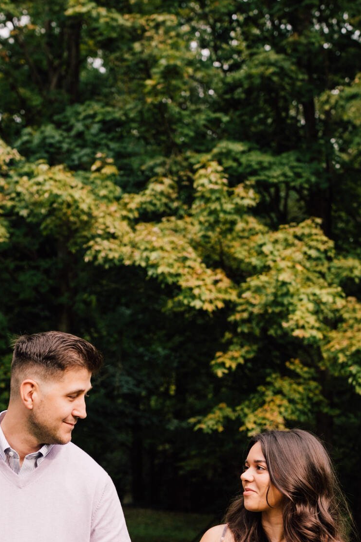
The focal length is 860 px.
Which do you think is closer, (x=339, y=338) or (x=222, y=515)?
(x=222, y=515)

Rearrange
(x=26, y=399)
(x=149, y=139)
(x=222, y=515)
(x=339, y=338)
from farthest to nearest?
(x=149, y=139), (x=339, y=338), (x=222, y=515), (x=26, y=399)

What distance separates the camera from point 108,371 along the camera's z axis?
16.7 meters

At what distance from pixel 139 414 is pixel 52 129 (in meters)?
6.93

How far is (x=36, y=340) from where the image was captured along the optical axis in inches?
118

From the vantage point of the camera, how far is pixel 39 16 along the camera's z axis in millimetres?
16772

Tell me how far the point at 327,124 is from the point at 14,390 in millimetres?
13856

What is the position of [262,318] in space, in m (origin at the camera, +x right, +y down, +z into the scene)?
(1.27, 0.75, 13.42)

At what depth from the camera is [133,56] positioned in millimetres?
15127

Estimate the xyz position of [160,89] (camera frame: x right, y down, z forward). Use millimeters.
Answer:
(-334, -2919, 14424)

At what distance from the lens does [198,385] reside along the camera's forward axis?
1790cm

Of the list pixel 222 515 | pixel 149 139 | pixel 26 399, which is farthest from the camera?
pixel 149 139

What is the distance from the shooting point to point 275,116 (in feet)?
52.5

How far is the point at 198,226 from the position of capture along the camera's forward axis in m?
13.3

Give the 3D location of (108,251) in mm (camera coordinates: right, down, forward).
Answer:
(-1111, -286, 13274)

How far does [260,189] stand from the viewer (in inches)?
609

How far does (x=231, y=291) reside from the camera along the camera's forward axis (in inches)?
512

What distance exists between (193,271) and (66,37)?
7213 mm

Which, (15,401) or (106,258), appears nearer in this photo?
(15,401)

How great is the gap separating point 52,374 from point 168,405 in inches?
742

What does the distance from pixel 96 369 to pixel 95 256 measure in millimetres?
11723

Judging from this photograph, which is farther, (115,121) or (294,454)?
(115,121)

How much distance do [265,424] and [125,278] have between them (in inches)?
166
